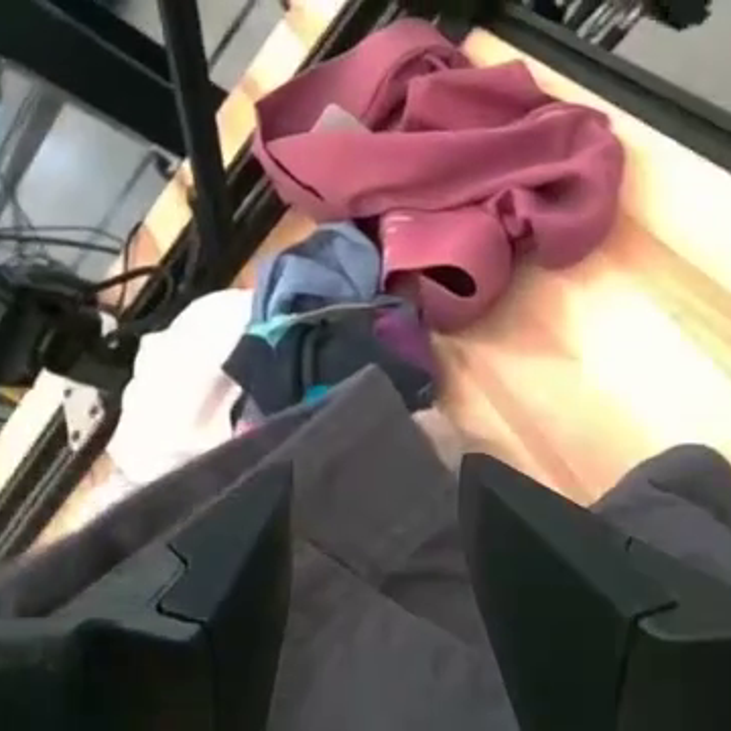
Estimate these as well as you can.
You're trying to reach the cloth near (482, 169). Move left or right? -> right
Approach-axis distance from fingertips to the cloth near (482, 169), please. Use cm. Roughly is fine. Write numbers in words. -> twenty-five centimetres
